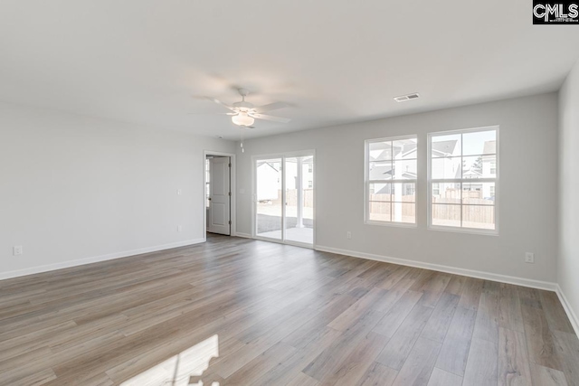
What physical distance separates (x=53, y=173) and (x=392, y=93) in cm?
533

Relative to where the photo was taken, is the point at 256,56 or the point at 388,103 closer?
the point at 256,56

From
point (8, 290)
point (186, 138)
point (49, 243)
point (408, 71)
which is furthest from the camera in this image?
point (186, 138)

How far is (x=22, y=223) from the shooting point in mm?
4117

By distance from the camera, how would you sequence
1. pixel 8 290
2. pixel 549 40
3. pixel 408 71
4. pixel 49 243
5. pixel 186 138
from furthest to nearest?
1. pixel 186 138
2. pixel 49 243
3. pixel 8 290
4. pixel 408 71
5. pixel 549 40

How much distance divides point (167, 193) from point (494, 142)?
6.04 m

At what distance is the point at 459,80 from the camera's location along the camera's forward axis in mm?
3156

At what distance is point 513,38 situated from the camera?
226 cm

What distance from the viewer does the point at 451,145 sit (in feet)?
14.0

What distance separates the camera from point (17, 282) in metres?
3.84

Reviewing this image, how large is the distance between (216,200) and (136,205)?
8.18 feet

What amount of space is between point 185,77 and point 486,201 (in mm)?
4425

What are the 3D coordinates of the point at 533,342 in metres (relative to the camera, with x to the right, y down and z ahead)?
(2.13, 1.30, 2.37)

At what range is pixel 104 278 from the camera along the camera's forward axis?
400 cm

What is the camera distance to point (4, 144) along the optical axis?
13.0ft

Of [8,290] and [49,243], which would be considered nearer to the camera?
[8,290]

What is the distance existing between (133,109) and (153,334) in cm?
351

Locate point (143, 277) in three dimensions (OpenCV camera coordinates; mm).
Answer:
(-2177, 1267, 4043)

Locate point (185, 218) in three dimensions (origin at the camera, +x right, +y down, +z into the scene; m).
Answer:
(-2.42, 0.59, 6.28)

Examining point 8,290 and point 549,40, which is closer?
point 549,40

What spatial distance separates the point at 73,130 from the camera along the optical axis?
4602 mm

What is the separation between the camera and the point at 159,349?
225 centimetres

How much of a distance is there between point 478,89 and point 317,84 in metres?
2.05
